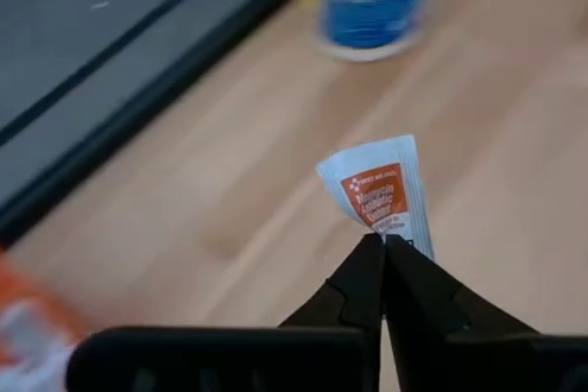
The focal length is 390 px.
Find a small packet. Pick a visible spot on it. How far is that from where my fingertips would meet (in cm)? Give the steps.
Where the fingertips would meet: at (372, 255), depth ≈ 11.0 cm
Small packet: at (378, 196), depth ≈ 11.0 cm
Forward = object depth − fingertip depth = 11.0 − 11.0 = 0.0 cm
Right of the fingertips ≈ 0.2 cm
Down from the fingertips ≈ -1.7 cm
Distance = √(forward² + right² + down²) = √(0.0² + 0.2² + (-1.7)²) = 1.7 cm
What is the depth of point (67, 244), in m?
0.29
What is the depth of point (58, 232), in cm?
29.2
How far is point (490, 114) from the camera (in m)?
0.32
